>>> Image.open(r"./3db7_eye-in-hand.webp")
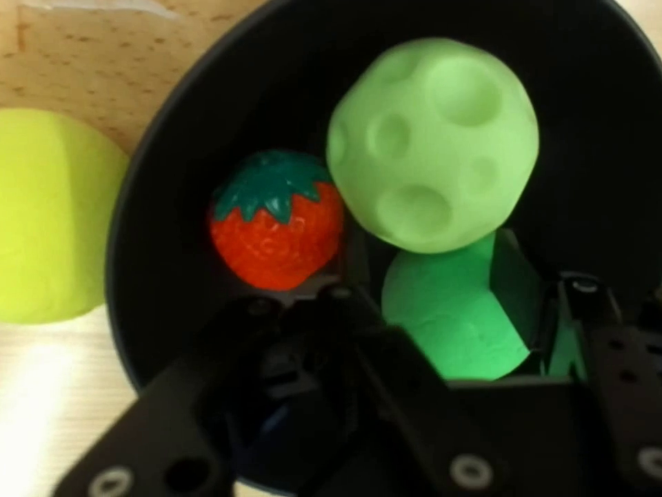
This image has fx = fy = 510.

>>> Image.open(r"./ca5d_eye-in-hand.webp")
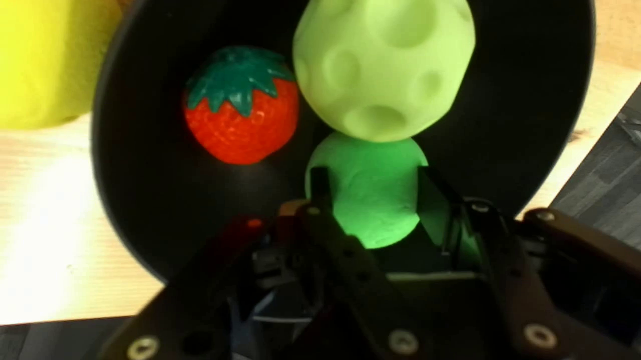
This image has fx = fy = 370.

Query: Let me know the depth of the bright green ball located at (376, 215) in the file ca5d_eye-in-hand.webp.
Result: I'd say 15.6 cm.
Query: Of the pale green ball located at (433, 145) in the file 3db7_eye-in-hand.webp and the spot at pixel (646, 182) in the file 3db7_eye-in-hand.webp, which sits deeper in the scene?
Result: It's the spot at pixel (646, 182) in the file 3db7_eye-in-hand.webp.
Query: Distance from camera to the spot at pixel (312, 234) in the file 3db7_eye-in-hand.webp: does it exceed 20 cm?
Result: No
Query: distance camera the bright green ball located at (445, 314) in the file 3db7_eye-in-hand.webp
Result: That's 16.9 cm.
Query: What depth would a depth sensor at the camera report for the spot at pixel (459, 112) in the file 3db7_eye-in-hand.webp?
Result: Roughly 12.9 cm.
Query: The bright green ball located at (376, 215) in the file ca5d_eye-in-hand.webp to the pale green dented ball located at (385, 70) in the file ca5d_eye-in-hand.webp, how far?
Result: Around 6.4 cm.
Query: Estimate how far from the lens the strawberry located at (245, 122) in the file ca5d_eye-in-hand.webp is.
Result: I'd estimate 13.6 cm.
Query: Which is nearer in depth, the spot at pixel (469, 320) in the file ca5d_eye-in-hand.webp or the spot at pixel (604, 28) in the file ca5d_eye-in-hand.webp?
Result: The spot at pixel (469, 320) in the file ca5d_eye-in-hand.webp is nearer the lens.
